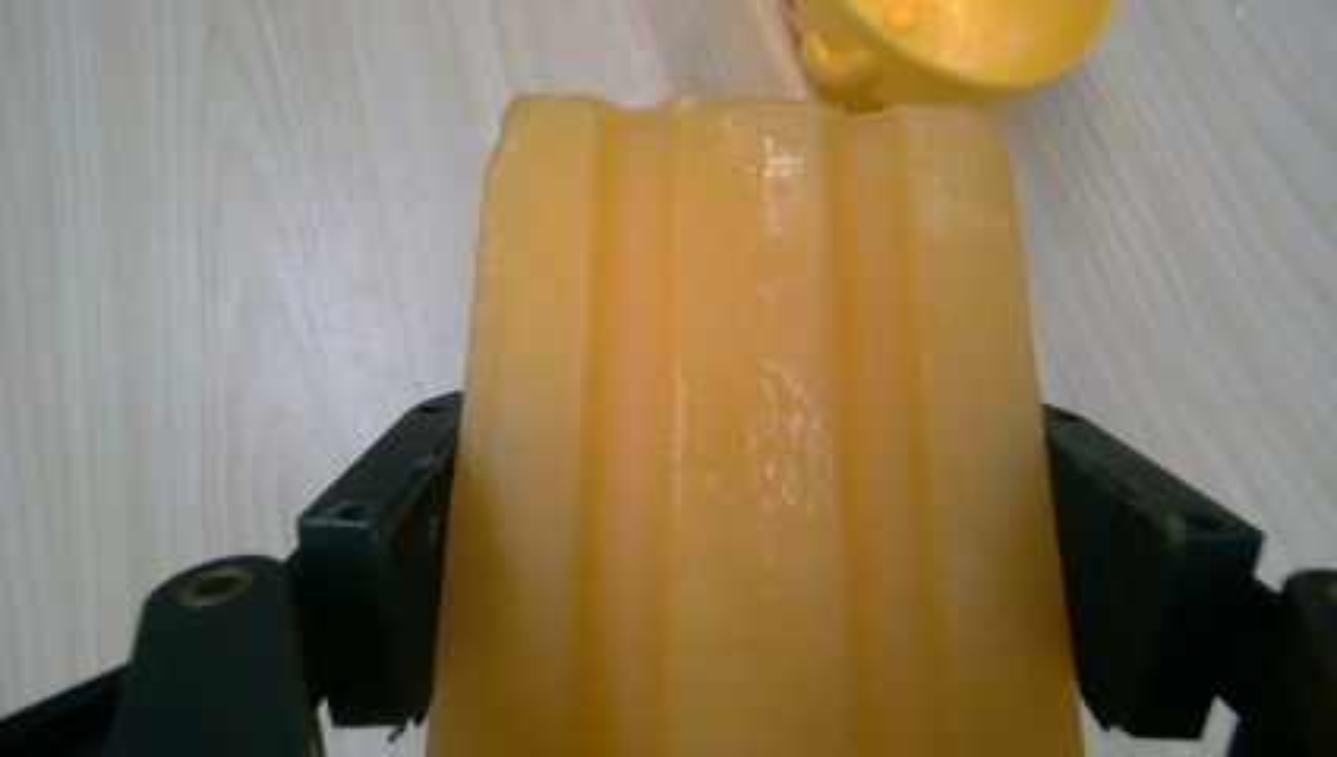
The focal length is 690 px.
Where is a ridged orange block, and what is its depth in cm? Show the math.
Pixel: (755, 559)
Edge pixels: (465, 427), (1039, 427)
Size in pixels = 1039 - 465 = 574 px
True size ≈ 6.6 cm
Depth = focal length · true size / size in pixels = 690 · 6.6 / 574 = 7.9 cm
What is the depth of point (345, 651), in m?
0.066
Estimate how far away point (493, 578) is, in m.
0.075
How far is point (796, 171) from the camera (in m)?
0.086
